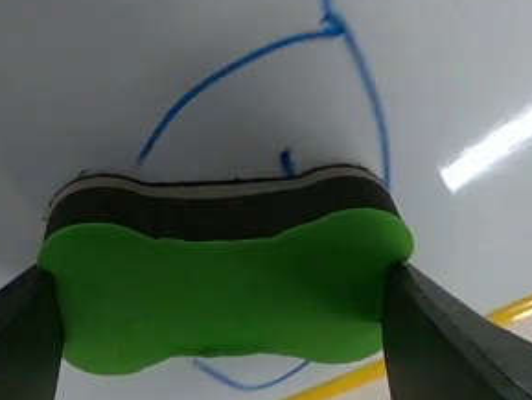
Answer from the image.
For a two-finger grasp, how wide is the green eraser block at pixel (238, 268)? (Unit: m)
0.035 m.
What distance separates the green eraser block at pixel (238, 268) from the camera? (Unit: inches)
5.4 in.
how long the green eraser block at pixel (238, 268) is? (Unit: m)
0.067 m.
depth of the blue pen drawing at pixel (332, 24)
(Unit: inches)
5.1 in.
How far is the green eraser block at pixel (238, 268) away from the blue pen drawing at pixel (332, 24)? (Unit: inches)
1.9 in.
